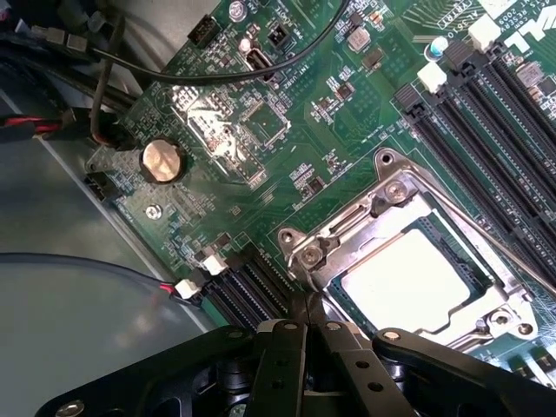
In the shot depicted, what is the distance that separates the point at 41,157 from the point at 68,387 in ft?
0.362

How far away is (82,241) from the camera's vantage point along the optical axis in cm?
15.4

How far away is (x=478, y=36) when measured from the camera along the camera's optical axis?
0.112m

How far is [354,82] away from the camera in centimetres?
14.1

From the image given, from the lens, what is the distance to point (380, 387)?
0.078 metres

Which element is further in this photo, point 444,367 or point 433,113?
point 433,113

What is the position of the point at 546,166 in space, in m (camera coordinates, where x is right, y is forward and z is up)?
(0.104, 0.130, 0.018)

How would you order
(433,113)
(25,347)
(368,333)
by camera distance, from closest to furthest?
1. (25,347)
2. (433,113)
3. (368,333)

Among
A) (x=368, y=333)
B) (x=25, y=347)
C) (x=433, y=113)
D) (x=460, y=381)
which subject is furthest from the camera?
(x=368, y=333)

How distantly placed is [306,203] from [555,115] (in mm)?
102

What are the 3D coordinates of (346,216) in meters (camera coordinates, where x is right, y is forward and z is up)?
(0.030, 0.149, -0.002)

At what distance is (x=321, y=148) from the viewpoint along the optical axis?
150 millimetres

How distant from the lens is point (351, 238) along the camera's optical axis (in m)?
0.149

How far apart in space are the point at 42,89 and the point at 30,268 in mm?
114

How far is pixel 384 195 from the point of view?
0.143m

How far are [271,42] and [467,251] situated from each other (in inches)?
4.61

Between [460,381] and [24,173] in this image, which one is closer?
[460,381]

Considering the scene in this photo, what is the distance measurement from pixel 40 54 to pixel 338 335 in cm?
19.7

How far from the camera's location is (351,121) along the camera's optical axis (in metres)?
0.145

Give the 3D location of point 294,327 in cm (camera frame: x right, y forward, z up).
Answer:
(0.6, 11.4, -3.8)

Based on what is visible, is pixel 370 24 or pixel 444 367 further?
pixel 370 24

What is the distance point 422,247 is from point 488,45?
0.254ft

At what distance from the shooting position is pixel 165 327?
0.526ft
